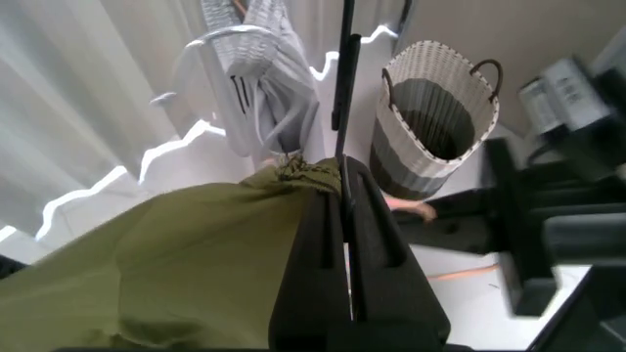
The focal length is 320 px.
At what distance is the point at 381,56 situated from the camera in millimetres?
1751

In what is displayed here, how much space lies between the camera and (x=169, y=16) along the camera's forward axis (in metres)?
1.030

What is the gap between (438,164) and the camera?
88.3 cm

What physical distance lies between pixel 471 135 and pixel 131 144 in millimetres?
1291

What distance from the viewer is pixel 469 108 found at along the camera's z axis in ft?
3.601

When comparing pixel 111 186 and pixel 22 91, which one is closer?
pixel 22 91

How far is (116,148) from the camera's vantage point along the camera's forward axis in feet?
4.067

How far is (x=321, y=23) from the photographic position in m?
1.469

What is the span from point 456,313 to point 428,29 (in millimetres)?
1241

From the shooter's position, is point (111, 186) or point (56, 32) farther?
point (111, 186)

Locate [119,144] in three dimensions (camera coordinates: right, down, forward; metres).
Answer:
(-0.751, -0.135, 1.240)

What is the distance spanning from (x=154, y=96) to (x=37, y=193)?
22.37 inches

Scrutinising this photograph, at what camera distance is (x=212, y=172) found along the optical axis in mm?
1375

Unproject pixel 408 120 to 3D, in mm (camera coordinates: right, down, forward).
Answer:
(415, -247, 1358)

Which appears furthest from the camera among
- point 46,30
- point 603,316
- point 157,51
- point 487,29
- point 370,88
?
point 370,88

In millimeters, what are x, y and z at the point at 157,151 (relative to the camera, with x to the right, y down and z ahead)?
(-677, -122, 1401)

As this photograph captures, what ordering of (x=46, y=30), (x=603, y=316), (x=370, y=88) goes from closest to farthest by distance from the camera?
(x=603, y=316) < (x=46, y=30) < (x=370, y=88)

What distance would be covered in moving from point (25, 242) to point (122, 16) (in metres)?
0.940

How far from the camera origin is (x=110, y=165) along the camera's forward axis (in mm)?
1299

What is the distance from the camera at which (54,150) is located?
3.614ft

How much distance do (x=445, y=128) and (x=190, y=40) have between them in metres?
1.029

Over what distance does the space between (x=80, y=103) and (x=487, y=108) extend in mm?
1314

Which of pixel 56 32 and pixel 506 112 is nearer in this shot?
pixel 56 32
